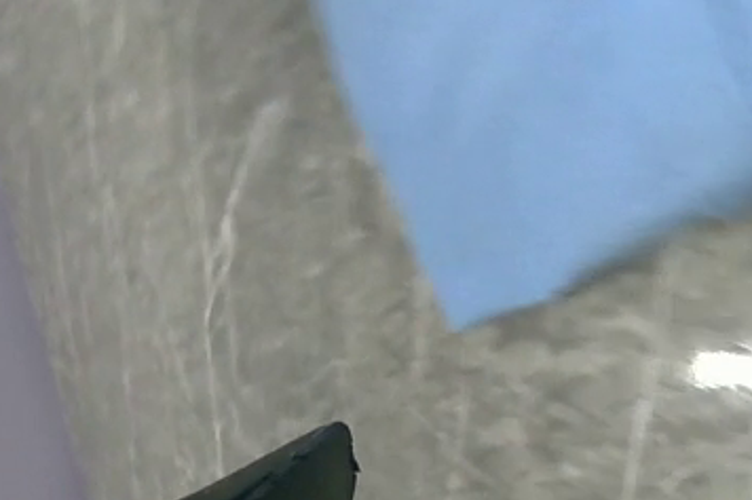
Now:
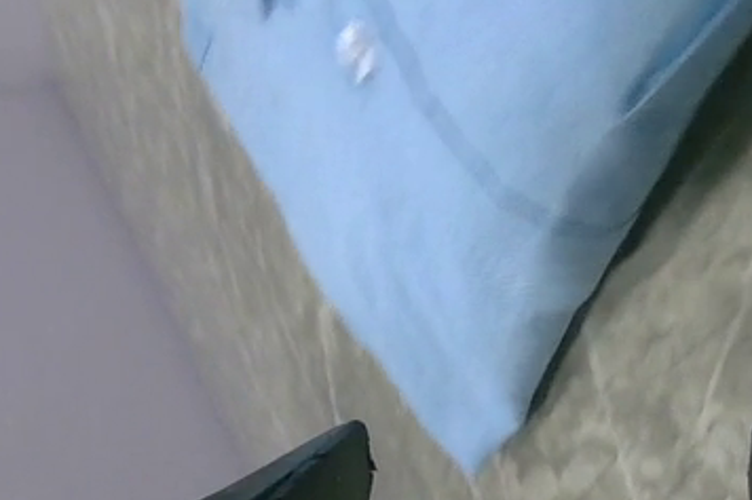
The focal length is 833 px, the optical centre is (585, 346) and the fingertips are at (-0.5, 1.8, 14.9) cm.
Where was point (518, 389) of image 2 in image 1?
[583, 267]
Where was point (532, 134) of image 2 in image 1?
out of view
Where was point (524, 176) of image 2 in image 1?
out of view
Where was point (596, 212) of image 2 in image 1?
out of view
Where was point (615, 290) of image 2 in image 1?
[742, 214]
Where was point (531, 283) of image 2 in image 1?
[700, 187]
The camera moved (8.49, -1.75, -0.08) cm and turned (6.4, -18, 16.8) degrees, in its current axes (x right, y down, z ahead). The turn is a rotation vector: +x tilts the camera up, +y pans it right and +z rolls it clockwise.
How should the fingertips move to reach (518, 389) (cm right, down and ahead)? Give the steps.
In image 1: (583, 267)
Lens distortion: small
Without the rotation = (583, 267) rotated by (-6.4, 18, -16.8) degrees = (839, 323)
Disparity in x = 839 - 518 = 321 px
Pixels from centre = 839 - 585 = 254 px
Depth = (focal length * move right - pixels from centre * move ahead) / disparity = (833 * 8.49 - 254 * (-0.08)) / 321 = (7072.17 - (-20.32)) / 321 = 7092.49 / 321 = 22.1 cm
Right of the camera = (x - centre x) * depth / focal length = (518 - 585) * 22.1 / 833 = -1.8 cm
Down from the camera = (y - centre y) * depth / focal length = (389 - 346) * 22.1 / 833 = 1.1 cm
From the fingertips = (right, down, depth) - fingertips = (-1.8, 1.1, 22.1) - (-0.5, 1.8, 14.9) = (-1.3, -0.7, 7.2) cm
Between the fingers? no
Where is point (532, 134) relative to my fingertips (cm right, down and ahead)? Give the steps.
In image 1: out of view, so can't triangulate
Depth ≈ 14.4 cm
Right of the camera = (x - centre x) * depth / focal length = (532 - 585) * 14.4 / 833 = -0.9 cm
Down from the camera = (y - centre y) * depth / focal length = (134 - 346) * 14.4 / 833 = -3.7 cm
From the fingertips = (right, down, depth) - fingertips = (-0.9, -3.7, 14.4) - (-0.5, 1.8, 14.9) = (-0.4, -5.5, -0.5) cm
Between the fingers? no
